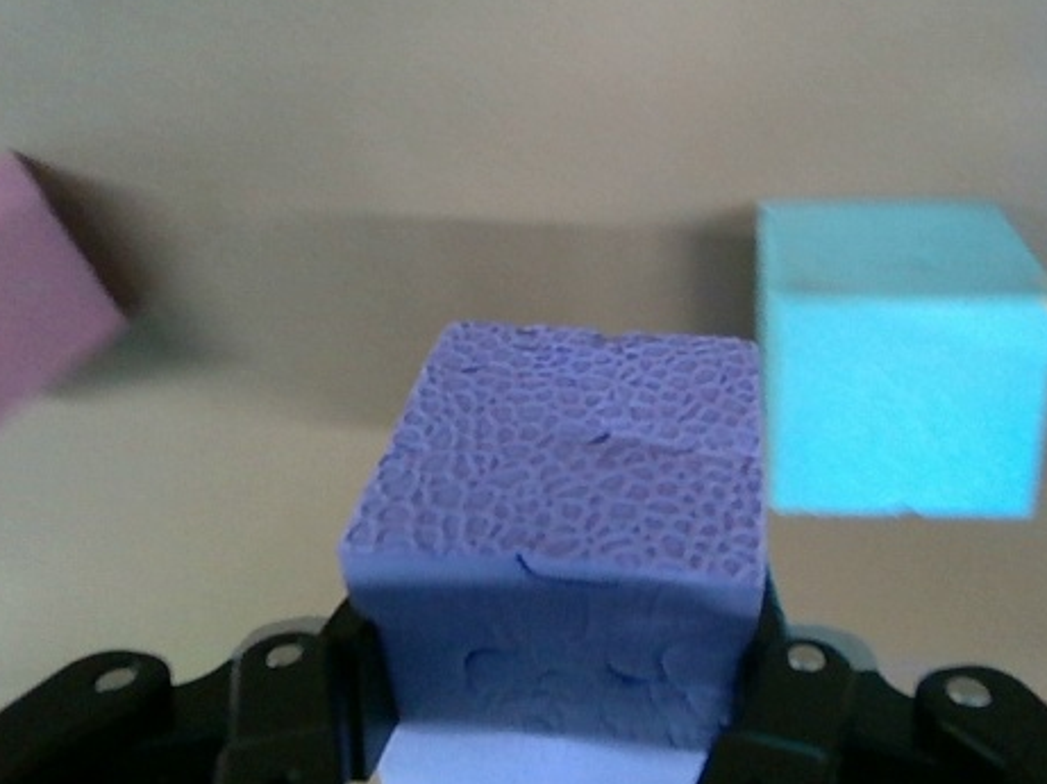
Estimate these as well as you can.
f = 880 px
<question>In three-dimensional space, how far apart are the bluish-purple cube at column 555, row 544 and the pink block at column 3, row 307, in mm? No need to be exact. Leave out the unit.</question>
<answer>202</answer>
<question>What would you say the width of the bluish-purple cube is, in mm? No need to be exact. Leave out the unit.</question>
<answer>56</answer>
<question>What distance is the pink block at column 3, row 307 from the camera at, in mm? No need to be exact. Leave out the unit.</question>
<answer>237</answer>
